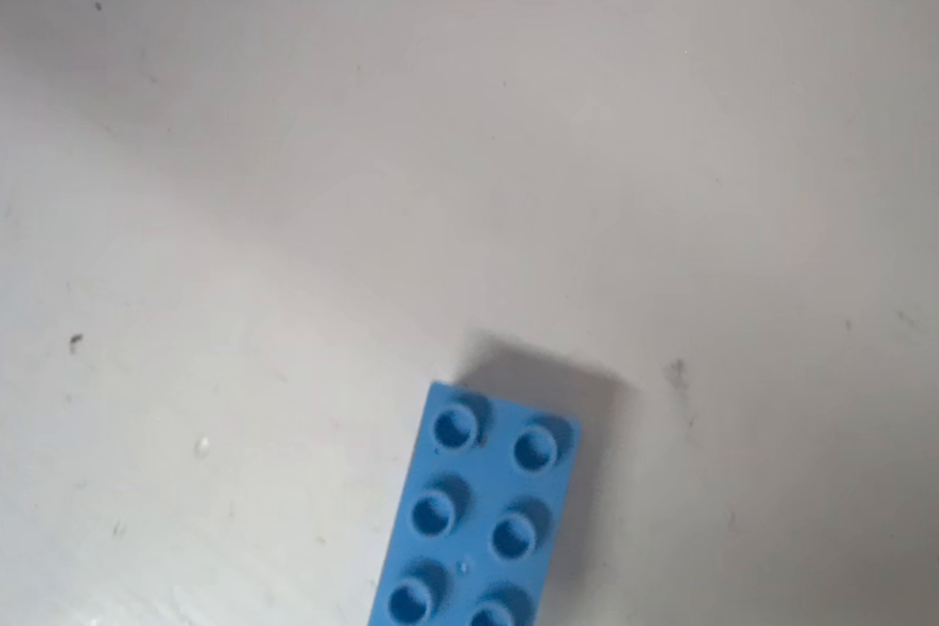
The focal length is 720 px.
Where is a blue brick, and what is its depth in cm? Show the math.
Pixel: (491, 462)
Edges: (387, 553), (541, 592)
Size in the image = sqrt((541 - 387)^2 + (592 - 553)^2) = 159 px
True size: about 3.0 cm
Distance from the camera = focal length * true size / size in the image = 720 * 3.0 / 159 = 13.6 cm
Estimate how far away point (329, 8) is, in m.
0.168
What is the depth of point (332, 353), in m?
0.165
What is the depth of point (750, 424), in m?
0.165
